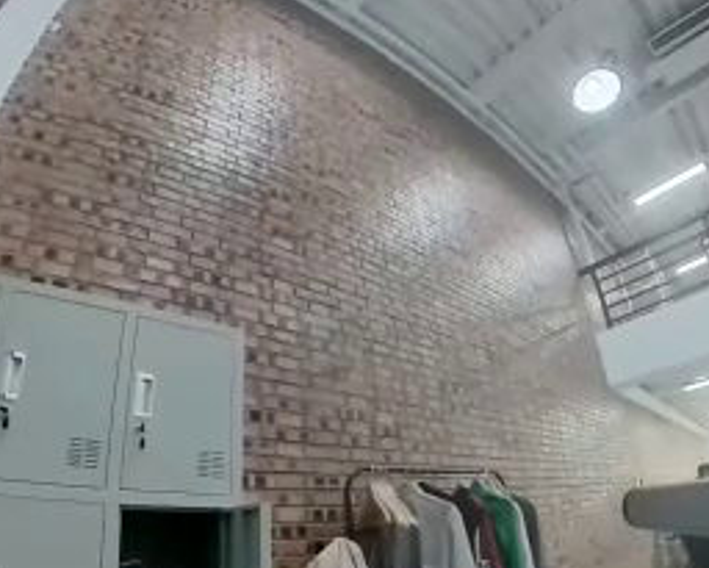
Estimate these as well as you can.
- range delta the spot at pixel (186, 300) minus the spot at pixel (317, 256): -52 centimeters
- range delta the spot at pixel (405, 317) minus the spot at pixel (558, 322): -116 centimeters
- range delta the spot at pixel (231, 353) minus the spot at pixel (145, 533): 26 centimeters
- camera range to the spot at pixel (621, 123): 383 centimeters
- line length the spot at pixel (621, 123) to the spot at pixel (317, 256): 362 centimeters
